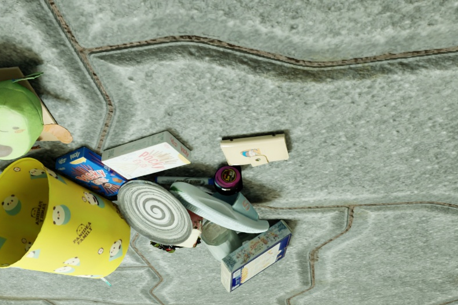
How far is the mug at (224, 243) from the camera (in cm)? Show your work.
Edge pixels: (204, 220), (229, 253)
Real size across the line of sight: about 10.3 cm
Size in the image = sqrt((229 - 204)^2 + (253 - 220)^2) = 41 px
Focal length: about 530 px
Distance from the camera = focal length * real size / size in the image = 530 * 10.3 / 41 = 133.1 cm
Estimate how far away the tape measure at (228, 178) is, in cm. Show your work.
Edge pixels: (227, 165), (227, 195)
Real size across the line of sight: about 6.0 cm
Size in the image = 195 - 165 = 30 px
Distance from the camera = focal length * real size / size in the image = 530 * 6.0 / 30 = 106.0 cm
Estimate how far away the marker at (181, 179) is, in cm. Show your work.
Edge pixels: (155, 180), (213, 181)
Real size across the line of sight: about 12.1 cm
Size in the image = sqrt((213 - 155)^2 + (181 - 180)^2) = 58 px
Distance from the camera = focal length * real size / size in the image = 530 * 12.1 / 58 = 110.6 cm
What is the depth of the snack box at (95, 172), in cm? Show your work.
Edge pixels: (56, 158), (116, 195)
Real size across the line of sight: about 14.6 cm
Size in the image = sqrt((116 - 56)^2 + (195 - 158)^2) = 70 px
Distance from the camera = focal length * real size / size in the image = 530 * 14.6 / 70 = 110.5 cm
